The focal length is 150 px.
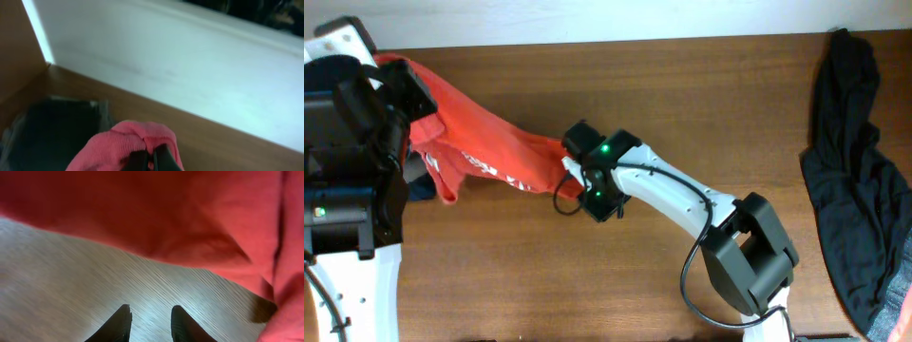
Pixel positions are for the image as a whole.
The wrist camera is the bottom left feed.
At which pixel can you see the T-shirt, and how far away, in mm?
[157, 213], 131 mm

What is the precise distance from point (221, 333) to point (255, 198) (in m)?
0.14

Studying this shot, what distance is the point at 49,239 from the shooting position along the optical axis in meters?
0.15

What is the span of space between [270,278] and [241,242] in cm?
4.4

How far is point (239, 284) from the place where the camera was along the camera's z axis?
0.483 feet

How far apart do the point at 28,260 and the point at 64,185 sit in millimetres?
92

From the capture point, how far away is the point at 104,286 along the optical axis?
0.16 m

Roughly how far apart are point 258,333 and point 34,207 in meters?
0.26

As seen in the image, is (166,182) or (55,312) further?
(55,312)

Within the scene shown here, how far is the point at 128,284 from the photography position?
0.16 meters

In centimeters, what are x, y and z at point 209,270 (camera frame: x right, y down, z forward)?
(5.5, 1.4, 14.4)

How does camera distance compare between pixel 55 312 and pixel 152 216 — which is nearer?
pixel 152 216

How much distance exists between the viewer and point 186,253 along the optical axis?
0.14 metres

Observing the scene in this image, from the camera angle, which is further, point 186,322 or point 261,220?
point 261,220

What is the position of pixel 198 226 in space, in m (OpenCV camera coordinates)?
(0.040, -0.025, 0.130)

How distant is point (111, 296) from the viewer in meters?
0.17

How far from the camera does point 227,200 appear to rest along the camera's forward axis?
0.12 m

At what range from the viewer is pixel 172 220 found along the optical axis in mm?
131
